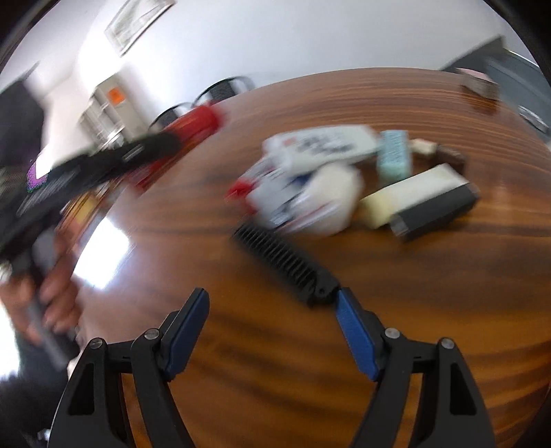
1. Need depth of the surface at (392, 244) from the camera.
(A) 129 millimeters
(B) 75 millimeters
(A) 129 millimeters
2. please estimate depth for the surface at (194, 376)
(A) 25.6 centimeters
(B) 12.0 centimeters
(B) 12.0 centimeters
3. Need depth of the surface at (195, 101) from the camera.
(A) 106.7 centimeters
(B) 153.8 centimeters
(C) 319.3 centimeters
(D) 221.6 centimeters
(B) 153.8 centimeters
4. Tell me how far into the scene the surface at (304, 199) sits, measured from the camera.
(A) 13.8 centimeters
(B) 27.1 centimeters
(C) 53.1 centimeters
(A) 13.8 centimeters
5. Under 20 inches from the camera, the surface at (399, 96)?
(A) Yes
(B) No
(A) Yes
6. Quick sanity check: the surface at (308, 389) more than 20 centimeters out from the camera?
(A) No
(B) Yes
(A) No
